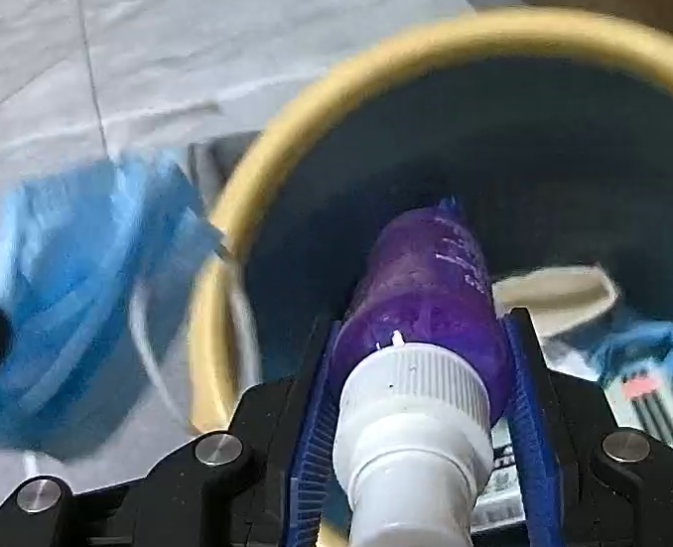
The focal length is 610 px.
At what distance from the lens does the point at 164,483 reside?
79 mm

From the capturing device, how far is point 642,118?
0.26 meters

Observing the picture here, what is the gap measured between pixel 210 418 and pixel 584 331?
20.6cm

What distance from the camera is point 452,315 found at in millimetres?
96

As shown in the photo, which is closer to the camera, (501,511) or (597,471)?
(597,471)

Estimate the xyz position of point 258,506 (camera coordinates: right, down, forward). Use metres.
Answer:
(-0.011, 0.032, 0.079)

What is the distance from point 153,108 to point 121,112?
4.8 cm

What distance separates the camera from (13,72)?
79.9cm

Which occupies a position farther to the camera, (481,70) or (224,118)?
(224,118)

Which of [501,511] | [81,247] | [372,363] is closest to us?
[372,363]

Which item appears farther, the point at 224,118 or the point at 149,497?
the point at 224,118

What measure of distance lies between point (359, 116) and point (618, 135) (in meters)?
0.13

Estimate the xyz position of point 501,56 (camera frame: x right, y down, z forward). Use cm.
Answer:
(7.7, -10.2, 26.8)

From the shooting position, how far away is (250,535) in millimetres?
74

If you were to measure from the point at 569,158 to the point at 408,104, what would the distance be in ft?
0.33

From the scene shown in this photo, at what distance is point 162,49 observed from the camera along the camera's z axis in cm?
71.8

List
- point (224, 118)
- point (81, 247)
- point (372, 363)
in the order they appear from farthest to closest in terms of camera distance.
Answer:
1. point (224, 118)
2. point (81, 247)
3. point (372, 363)

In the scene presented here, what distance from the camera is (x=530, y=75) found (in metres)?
0.27

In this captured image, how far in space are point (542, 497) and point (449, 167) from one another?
0.897ft

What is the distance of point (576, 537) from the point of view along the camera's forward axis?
2.56 inches

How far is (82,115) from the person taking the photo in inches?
27.98

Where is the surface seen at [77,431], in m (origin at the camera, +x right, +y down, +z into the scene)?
(-0.073, 0.045, 0.156)

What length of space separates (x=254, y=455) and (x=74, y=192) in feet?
0.28
